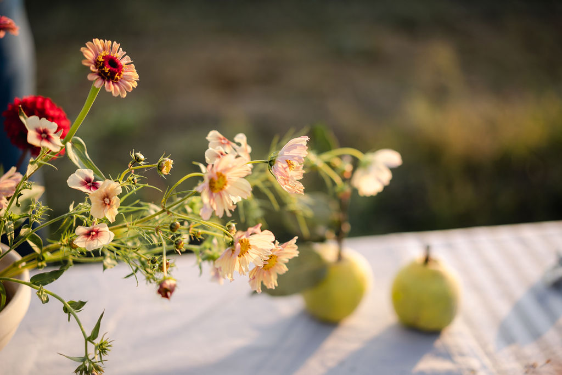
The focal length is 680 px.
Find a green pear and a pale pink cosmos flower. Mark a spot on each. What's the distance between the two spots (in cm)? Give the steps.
Green pear: pixel (338, 285), depth: about 78.6 cm
Pale pink cosmos flower: pixel (224, 186), depth: about 51.6 cm
Gap in the image plane: about 15.8 cm
Depth gap = 78.6 - 51.6 = 27.0 cm
Distance = sqrt(gap in the image plane^2 + depth gap^2) = sqrt(15.8^2 + 27.0^2) = 31.3 cm
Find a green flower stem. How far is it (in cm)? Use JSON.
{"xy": [82, 113], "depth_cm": 54.4}
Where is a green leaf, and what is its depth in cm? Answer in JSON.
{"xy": [301, 273], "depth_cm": 76.8}
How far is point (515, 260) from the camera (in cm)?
96.0
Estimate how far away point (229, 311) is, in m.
0.839
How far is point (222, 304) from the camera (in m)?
0.850
